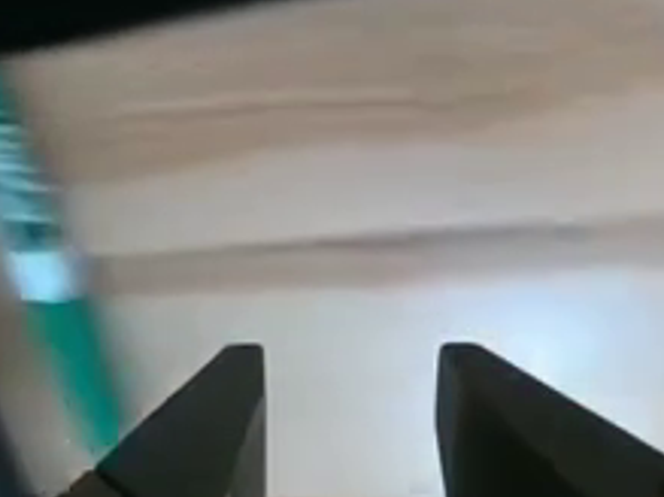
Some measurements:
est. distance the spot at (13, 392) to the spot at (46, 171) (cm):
6.1
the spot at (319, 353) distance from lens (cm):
20.7
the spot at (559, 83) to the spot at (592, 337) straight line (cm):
5.8
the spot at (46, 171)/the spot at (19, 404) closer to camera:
spot at (46, 171)
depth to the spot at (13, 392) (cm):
21.7
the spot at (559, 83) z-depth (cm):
16.9
